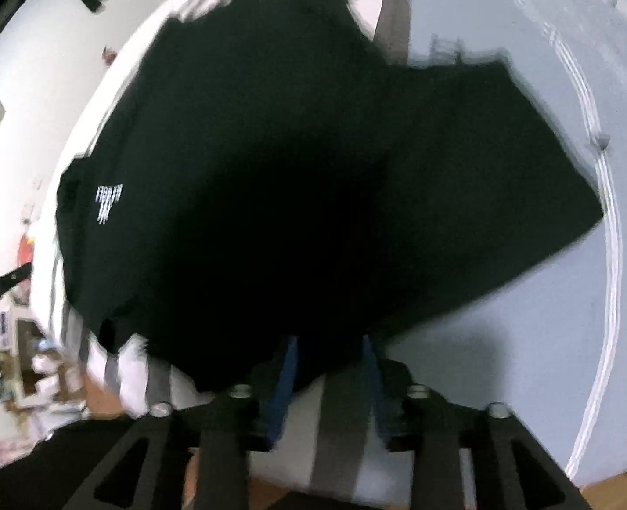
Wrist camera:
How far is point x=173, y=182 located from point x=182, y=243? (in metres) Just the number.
0.074
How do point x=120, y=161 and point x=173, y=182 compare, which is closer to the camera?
point x=173, y=182
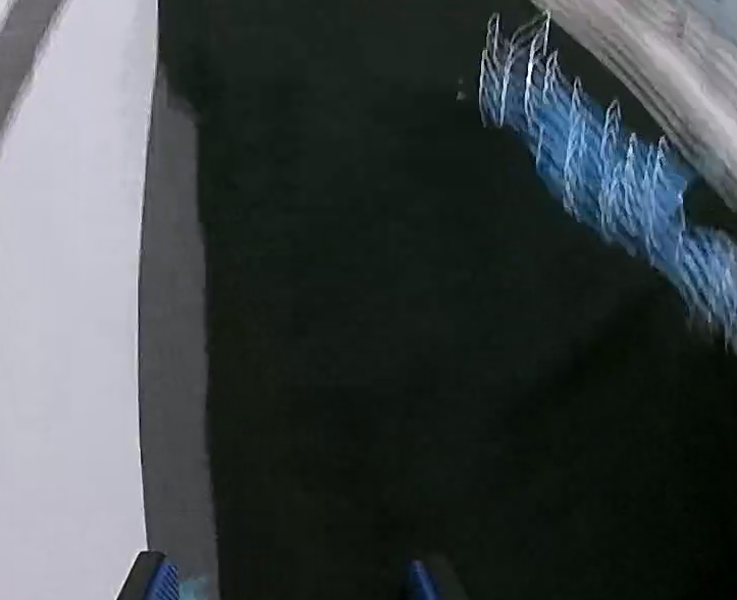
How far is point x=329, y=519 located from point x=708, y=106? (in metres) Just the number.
0.393
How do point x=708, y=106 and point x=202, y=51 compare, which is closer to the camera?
point x=202, y=51
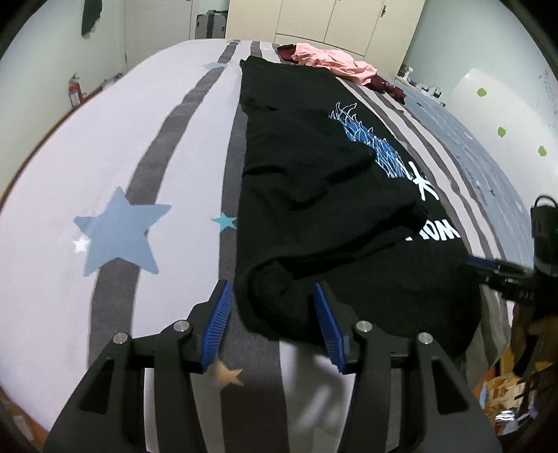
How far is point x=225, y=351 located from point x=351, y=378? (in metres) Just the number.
0.090
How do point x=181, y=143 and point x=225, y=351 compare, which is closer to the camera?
point x=225, y=351
